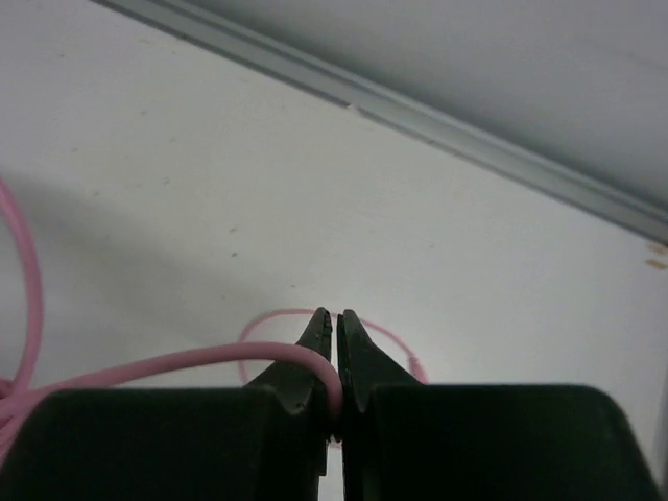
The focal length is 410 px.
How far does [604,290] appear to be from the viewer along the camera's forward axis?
1.609 feet

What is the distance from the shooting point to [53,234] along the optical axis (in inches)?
16.15

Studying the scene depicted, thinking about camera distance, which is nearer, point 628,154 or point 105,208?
point 105,208

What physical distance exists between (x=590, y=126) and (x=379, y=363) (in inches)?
19.57

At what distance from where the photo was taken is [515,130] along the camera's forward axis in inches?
20.53

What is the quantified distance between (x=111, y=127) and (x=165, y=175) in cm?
7.8

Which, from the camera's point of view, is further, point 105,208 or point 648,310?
point 648,310

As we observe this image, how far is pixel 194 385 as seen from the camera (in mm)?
409

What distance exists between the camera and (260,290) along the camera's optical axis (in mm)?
431

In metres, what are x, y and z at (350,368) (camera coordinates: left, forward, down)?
(-0.002, 0.090, 0.025)

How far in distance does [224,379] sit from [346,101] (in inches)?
13.49

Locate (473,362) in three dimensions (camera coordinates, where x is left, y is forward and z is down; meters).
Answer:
(-0.148, 0.452, 0.121)

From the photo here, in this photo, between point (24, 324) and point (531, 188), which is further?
point (531, 188)

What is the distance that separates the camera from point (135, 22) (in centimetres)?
45.9

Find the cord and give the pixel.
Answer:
(157, 366)

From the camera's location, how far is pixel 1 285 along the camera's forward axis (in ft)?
1.298

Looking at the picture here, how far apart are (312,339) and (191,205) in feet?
1.198

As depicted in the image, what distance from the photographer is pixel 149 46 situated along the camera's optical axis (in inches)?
18.00
